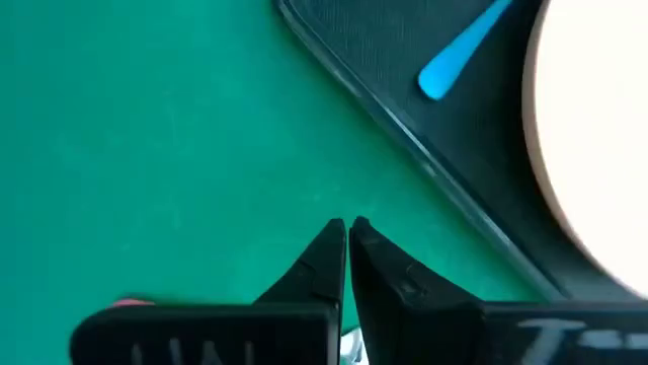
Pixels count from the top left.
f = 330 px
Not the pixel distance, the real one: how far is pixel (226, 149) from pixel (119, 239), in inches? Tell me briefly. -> Somewhere around 3.0 inches.
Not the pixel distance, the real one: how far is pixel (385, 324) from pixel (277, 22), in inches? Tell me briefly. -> Somewhere around 6.9 inches.
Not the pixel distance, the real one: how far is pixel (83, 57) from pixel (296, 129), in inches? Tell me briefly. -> Somewhere around 4.8 inches.
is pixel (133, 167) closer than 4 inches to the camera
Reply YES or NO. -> NO
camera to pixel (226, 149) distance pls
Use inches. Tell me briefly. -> I'd say 7.4 inches.
